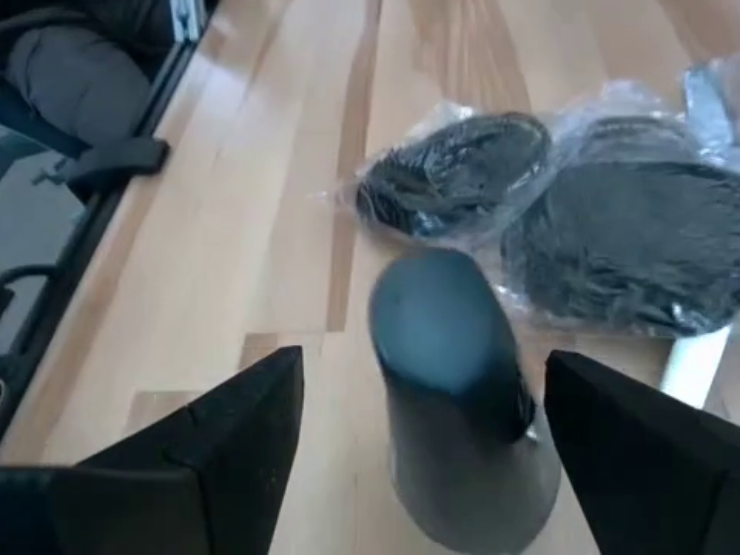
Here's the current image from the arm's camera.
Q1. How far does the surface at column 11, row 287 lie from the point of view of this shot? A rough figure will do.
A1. Roughly 23 cm from the viewpoint.

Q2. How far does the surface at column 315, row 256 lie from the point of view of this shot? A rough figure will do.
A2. Roughly 23 cm from the viewpoint.

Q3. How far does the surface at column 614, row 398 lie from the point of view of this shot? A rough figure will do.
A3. Roughly 8 cm from the viewpoint.

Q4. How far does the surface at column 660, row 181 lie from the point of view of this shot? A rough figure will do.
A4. Roughly 19 cm from the viewpoint.

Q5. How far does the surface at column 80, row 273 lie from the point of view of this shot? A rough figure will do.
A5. Roughly 26 cm from the viewpoint.

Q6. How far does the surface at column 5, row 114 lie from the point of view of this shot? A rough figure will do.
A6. Roughly 104 cm from the viewpoint.

